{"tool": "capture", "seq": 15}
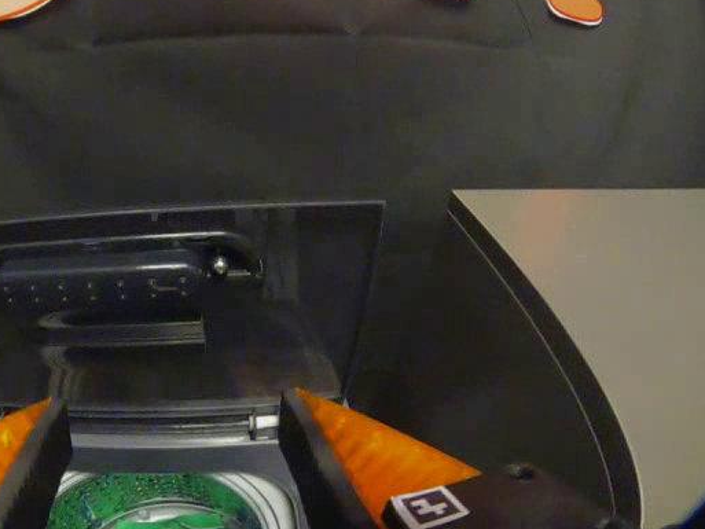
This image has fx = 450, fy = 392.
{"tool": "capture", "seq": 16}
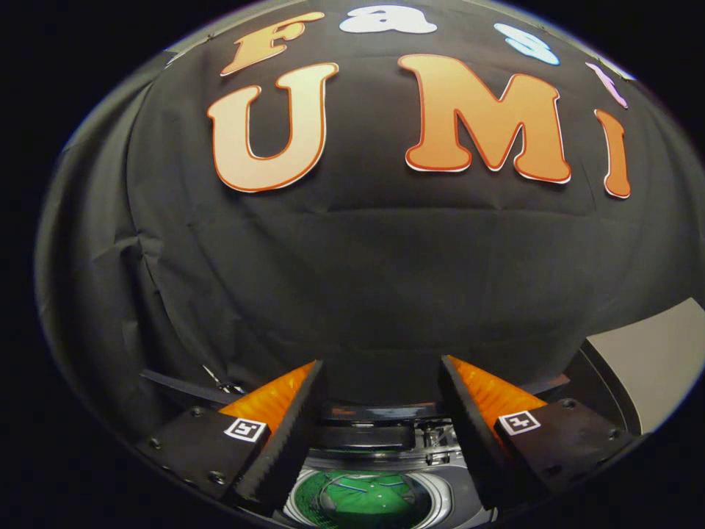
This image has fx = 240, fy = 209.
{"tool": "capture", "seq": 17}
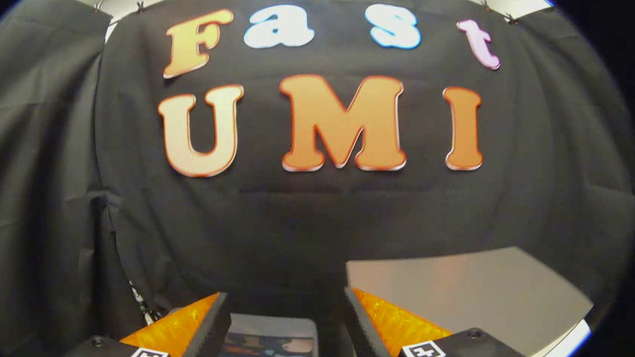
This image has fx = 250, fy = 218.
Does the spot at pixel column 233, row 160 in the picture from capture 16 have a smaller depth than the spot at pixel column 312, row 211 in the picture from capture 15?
No.
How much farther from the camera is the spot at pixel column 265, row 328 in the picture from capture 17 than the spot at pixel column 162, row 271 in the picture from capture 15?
22.2 cm.
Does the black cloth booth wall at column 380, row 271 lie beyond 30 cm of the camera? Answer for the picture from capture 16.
Yes.
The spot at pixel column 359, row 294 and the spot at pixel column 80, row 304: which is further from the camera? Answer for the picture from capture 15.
The spot at pixel column 359, row 294.
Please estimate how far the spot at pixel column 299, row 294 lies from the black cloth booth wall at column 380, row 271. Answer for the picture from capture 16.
22.0 cm.
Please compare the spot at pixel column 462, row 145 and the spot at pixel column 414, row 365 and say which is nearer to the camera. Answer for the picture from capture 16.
The spot at pixel column 462, row 145.
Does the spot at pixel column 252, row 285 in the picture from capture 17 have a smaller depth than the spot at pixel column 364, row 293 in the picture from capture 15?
No.
